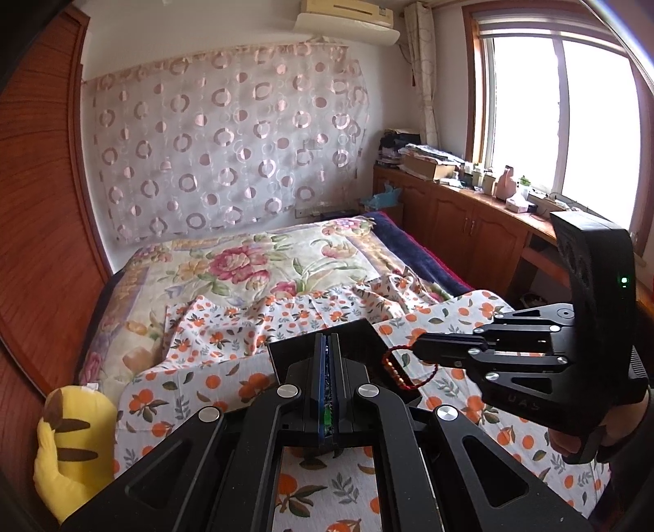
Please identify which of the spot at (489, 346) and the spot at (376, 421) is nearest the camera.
spot at (376, 421)
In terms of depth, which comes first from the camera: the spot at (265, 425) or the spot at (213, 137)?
spot at (265, 425)
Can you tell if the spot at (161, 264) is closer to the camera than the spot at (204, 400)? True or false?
false
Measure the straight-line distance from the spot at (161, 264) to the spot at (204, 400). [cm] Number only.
99.8
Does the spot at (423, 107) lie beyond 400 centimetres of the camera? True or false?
false
